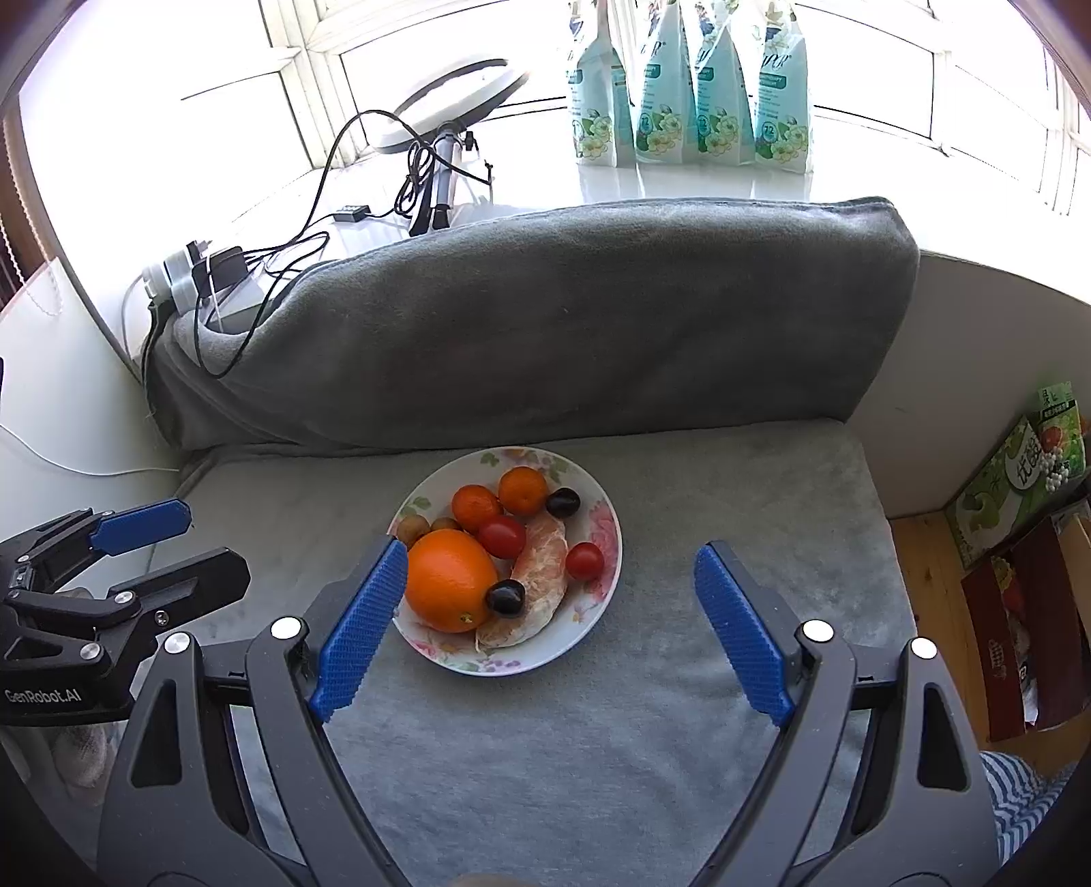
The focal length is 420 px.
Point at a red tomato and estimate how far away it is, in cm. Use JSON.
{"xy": [502, 534], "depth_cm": 28.3}
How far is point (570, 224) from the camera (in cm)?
23.9
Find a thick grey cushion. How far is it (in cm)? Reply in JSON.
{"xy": [607, 765], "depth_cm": 19.9}
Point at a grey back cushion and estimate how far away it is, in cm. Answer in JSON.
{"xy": [634, 315], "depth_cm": 27.3}
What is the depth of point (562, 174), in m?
0.345
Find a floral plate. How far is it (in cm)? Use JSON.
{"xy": [585, 602], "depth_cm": 26.0}
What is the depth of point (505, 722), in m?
0.230
